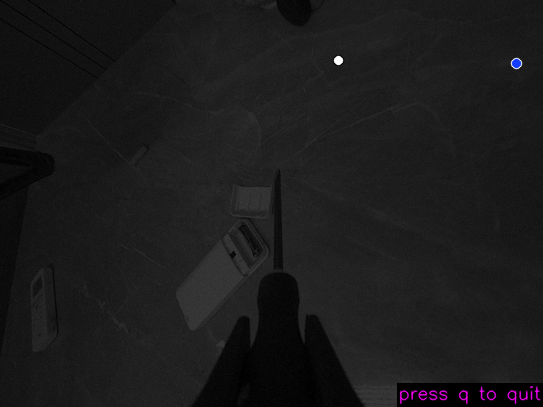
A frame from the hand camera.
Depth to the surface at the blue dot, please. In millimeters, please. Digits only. 178
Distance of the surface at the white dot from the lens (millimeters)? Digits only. 257
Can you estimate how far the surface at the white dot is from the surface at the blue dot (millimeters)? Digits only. 154
